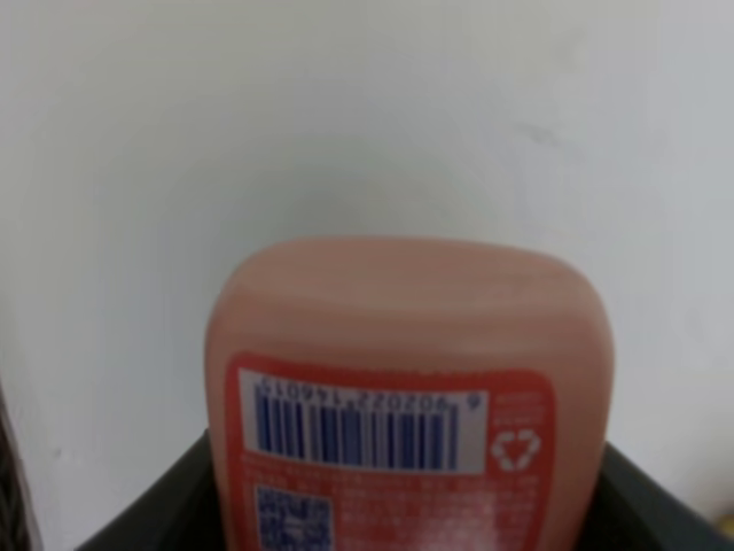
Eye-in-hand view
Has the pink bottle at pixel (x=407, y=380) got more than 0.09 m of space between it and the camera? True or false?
False.
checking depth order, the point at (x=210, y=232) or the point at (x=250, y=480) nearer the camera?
The point at (x=250, y=480).
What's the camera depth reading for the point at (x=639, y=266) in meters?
0.165 m.
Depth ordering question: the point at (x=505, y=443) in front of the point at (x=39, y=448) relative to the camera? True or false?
True.
